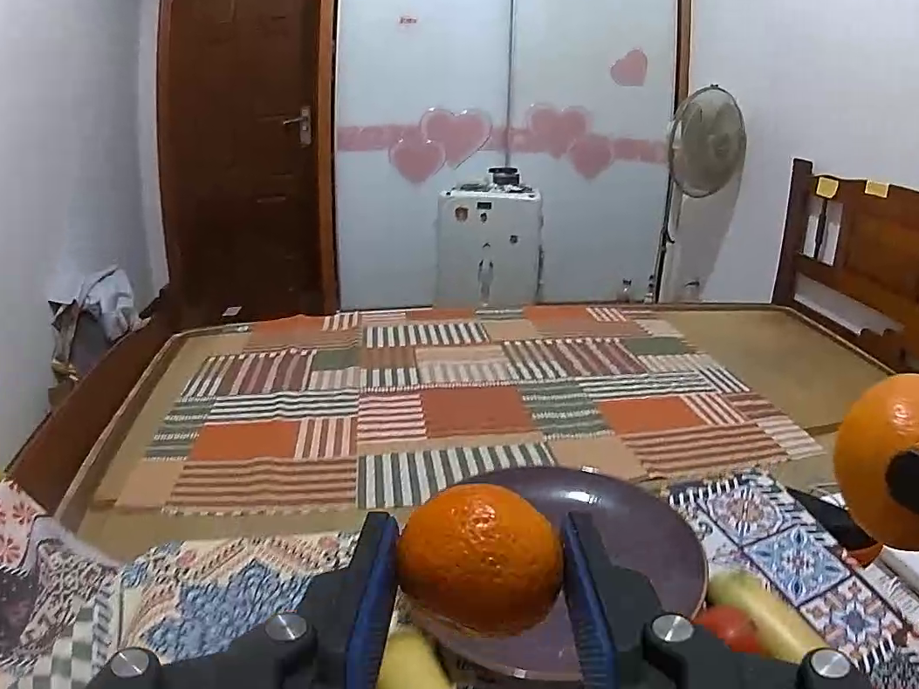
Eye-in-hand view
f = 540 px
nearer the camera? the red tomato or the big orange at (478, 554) the big orange
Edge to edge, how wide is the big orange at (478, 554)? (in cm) 3.4 centimetres
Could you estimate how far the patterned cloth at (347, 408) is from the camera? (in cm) 91.5 centimetres
